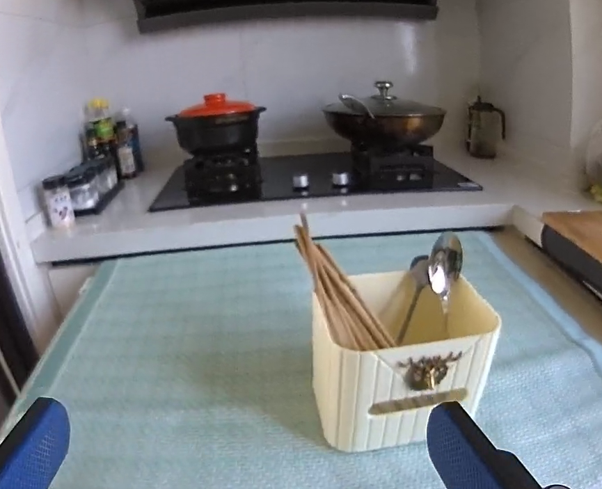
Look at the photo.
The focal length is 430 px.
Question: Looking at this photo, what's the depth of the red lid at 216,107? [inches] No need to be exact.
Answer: 38 in

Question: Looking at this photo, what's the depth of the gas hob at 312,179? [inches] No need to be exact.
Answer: 39 in

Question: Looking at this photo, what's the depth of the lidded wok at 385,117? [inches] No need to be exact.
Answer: 36 in

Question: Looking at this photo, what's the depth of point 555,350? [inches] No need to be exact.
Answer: 19 in

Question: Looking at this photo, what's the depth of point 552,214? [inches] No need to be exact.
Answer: 29 in

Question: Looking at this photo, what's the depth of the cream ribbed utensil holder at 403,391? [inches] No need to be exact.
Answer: 14 in

